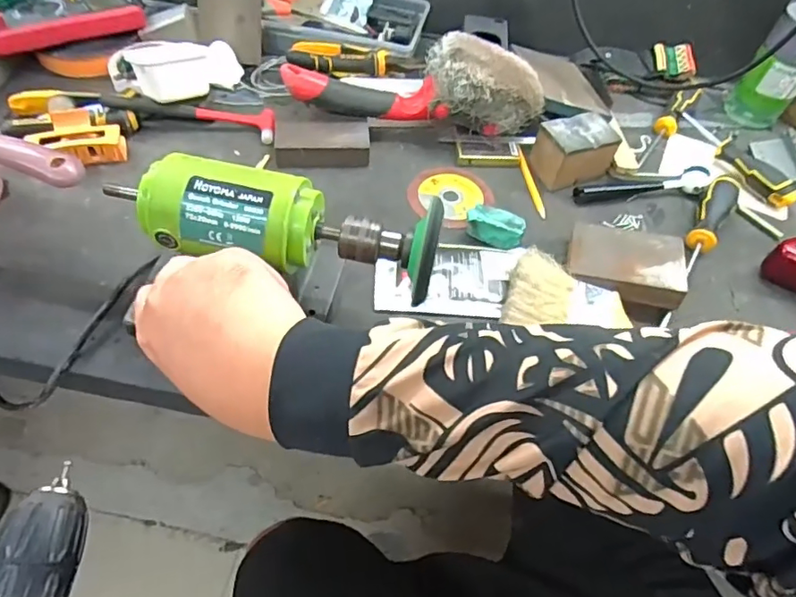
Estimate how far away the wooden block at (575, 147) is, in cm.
58.1
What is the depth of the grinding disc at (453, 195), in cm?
56.5
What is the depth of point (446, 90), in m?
0.55
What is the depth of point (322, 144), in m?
0.57
